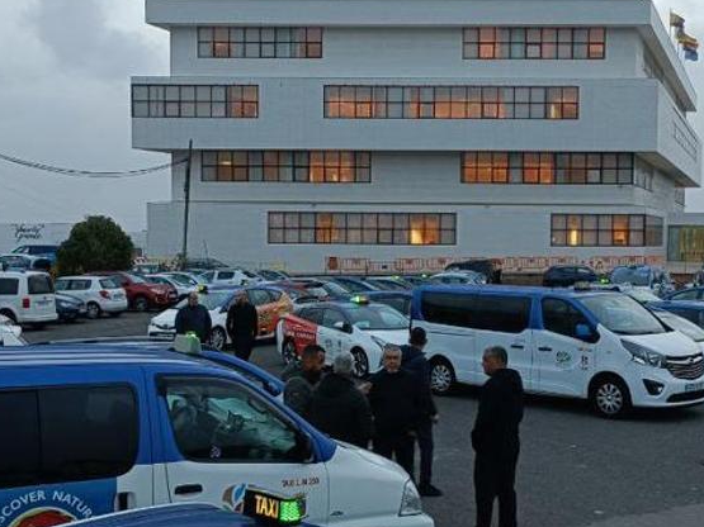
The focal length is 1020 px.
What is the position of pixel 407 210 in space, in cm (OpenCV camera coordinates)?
(345, -321, 6218)

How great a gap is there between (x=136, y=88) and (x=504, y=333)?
49.8 metres

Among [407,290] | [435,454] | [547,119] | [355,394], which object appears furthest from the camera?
[547,119]

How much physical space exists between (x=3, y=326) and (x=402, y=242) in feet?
158

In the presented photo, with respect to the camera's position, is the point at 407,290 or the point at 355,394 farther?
the point at 407,290

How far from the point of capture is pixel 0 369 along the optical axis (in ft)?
18.7

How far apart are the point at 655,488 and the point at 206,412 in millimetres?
6270

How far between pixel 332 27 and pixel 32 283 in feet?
120

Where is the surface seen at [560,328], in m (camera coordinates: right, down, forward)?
(3.28, 1.03, 15.84)

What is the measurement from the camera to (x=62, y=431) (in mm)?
5827

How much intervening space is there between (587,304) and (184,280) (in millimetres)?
26830

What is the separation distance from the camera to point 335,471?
6.86 meters

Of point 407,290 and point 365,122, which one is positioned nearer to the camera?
point 407,290

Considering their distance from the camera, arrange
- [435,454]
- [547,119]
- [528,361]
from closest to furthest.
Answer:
[435,454]
[528,361]
[547,119]

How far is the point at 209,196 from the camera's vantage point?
6301cm

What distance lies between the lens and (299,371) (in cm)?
1050

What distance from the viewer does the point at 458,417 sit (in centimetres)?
1557

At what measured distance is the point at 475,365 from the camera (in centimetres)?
1683

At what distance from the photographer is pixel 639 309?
16247mm

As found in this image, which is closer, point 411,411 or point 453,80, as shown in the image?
point 411,411

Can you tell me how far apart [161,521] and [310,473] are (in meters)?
2.85

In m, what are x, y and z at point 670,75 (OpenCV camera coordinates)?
(22.95, -13.57, 72.63)

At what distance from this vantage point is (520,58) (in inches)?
2425
